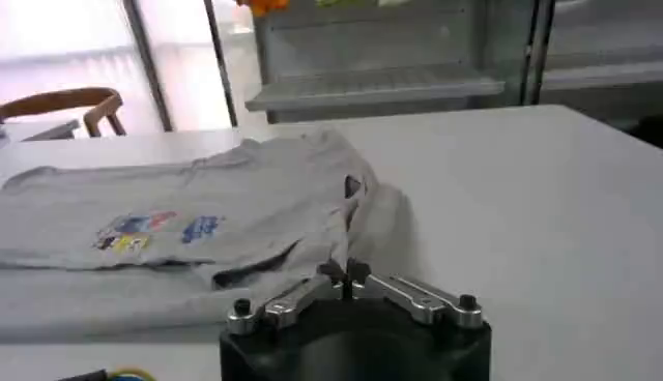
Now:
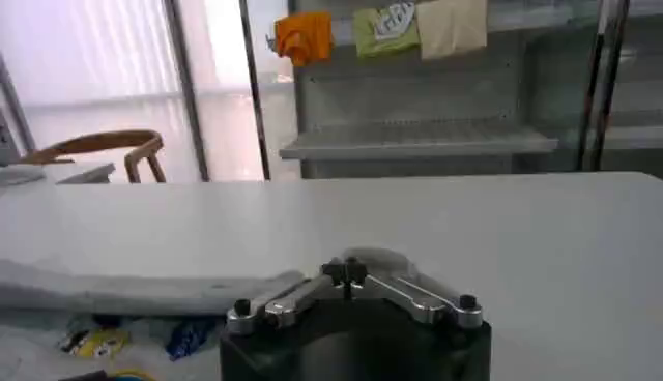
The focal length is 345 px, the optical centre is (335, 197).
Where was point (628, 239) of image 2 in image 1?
[532, 154]
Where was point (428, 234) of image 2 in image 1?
[380, 160]
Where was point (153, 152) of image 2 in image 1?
[113, 111]
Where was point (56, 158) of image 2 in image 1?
[6, 121]
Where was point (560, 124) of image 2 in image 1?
[506, 68]
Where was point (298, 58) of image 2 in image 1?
[258, 6]
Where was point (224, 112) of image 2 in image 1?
[183, 66]
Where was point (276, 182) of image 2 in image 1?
[243, 129]
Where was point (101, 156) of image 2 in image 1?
[56, 116]
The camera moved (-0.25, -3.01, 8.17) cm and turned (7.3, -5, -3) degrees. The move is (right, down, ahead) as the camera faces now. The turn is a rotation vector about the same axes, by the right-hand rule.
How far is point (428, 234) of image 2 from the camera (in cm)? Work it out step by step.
Same point in image 1: (380, 160)
Lens distortion: small
Without the rotation = (380, 160) rotated by (-7.3, 5, 3) degrees = (412, 207)
Disparity in y = 207 − 234 = -27 px
Pixels from centre = 207 − 197 = 10 px
Depth = (focal length × move down − pixels from centre × move ahead) / disparity = (345 × (-3.01) − 10 × 8.17) / (-27) = (-1038.45 − 81.7) / (-27) = -1120.15 / (-27) = 41.5 cm
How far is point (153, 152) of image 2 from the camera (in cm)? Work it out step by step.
Same point in image 1: (113, 111)
Lens distortion: small
Without the rotation = (113, 111) rotated by (-7.3, 5, 3) degrees = (161, 150)
Disparity in x = 161 − 153 = 8 px, too small to triangulate
Estimated depth ≈ 163.0 cm
